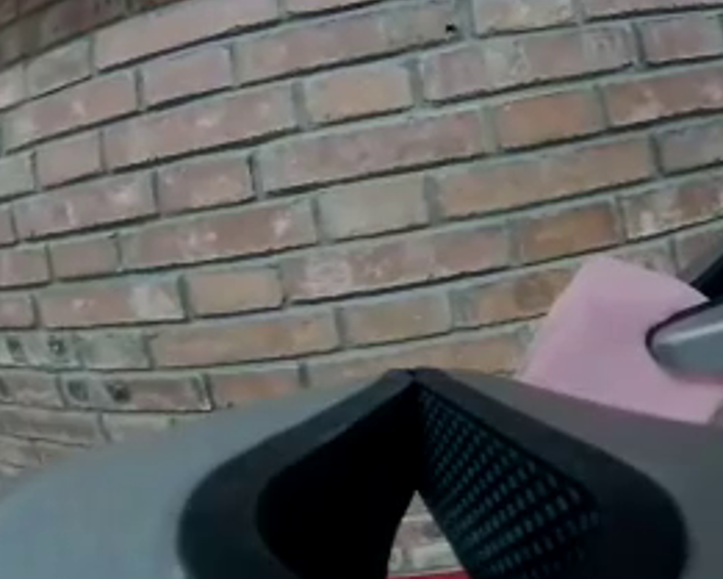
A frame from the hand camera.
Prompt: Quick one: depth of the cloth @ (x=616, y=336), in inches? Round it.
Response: Around 7 in.

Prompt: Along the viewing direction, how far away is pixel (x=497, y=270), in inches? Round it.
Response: Around 16 in.

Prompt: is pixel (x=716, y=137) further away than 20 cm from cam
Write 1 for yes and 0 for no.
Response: 1

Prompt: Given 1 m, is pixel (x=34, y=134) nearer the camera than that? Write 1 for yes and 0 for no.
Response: 1

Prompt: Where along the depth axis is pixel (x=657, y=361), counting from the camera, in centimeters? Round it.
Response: Around 18 cm.

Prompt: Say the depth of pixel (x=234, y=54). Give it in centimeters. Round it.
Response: Around 38 cm.

